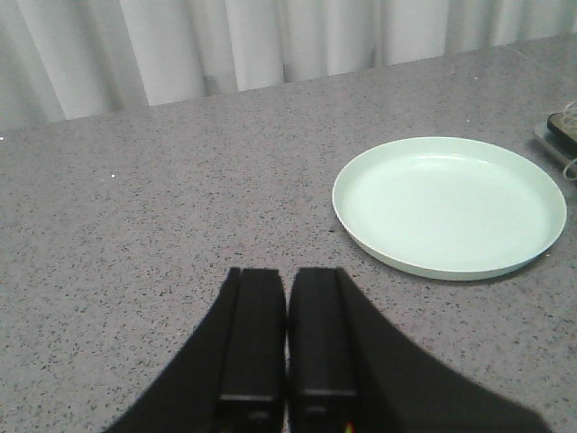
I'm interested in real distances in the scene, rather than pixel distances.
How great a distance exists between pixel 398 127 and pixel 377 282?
242 mm

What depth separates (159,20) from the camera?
59.0cm

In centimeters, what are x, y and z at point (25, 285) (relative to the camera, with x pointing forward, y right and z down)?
(37.0, -21.9, 7.4)

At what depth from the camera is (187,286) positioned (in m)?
0.35

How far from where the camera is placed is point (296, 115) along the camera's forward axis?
1.860 feet

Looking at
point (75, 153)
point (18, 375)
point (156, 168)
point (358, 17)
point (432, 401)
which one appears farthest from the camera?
point (358, 17)

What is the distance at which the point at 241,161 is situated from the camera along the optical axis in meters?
0.49

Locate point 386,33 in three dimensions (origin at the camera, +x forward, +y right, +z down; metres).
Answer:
(0.680, 0.148, -0.249)

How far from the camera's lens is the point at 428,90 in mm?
582

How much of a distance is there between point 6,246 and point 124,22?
1.064 ft

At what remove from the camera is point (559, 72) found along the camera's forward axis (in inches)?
22.97

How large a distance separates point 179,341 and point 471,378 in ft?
0.62

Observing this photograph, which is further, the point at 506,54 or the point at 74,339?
the point at 506,54

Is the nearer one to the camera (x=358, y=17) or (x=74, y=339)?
(x=74, y=339)

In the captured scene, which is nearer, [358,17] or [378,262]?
[378,262]

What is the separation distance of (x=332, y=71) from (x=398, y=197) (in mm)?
325

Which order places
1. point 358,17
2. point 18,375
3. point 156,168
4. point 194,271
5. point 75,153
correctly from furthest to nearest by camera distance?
point 358,17 → point 75,153 → point 156,168 → point 194,271 → point 18,375

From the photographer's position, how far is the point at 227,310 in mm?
94

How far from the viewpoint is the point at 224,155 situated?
1.666ft

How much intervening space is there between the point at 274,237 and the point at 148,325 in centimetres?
12.3

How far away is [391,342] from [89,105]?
653 mm

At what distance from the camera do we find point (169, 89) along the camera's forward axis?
25.25 inches

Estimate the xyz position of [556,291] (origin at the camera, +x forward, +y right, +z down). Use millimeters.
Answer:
(307, 184, 66)
